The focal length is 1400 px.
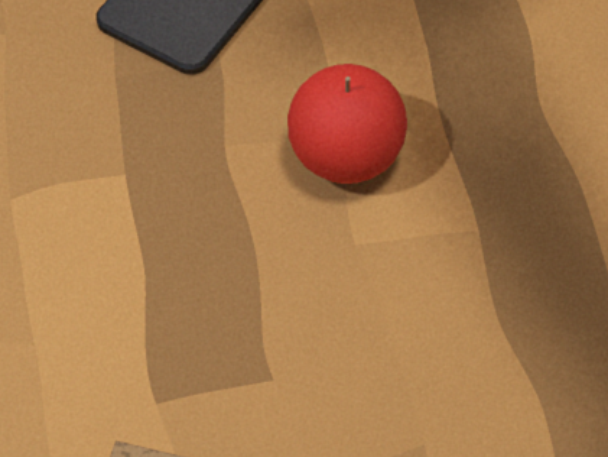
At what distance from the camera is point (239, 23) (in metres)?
0.797

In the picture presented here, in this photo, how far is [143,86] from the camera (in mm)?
783

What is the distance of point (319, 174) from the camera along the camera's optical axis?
0.724 meters

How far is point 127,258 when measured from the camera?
2.380 ft

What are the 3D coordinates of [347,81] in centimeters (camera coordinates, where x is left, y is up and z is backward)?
(-2.2, 7.3, -69.8)

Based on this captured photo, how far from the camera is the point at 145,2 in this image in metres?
0.803

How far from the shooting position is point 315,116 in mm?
706

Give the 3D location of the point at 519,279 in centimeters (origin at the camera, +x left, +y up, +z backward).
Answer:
(-11.0, -2.6, -71.5)

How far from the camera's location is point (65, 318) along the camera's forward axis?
70.8cm

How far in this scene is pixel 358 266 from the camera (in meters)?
0.721

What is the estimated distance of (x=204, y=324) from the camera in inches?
27.76
